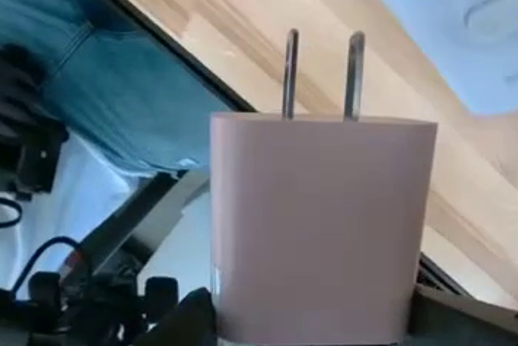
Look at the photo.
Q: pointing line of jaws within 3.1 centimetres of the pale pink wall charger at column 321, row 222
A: Yes.
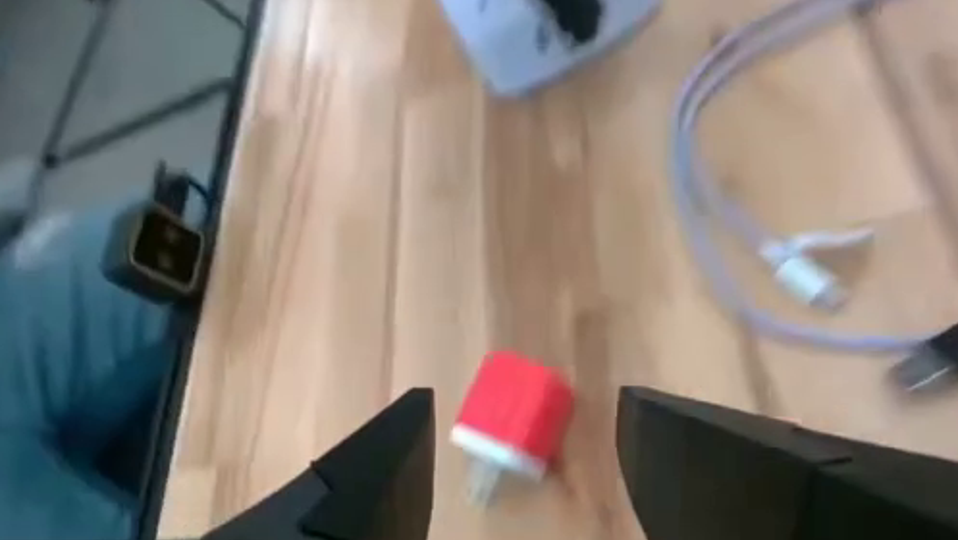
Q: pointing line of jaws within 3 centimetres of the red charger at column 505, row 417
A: No.
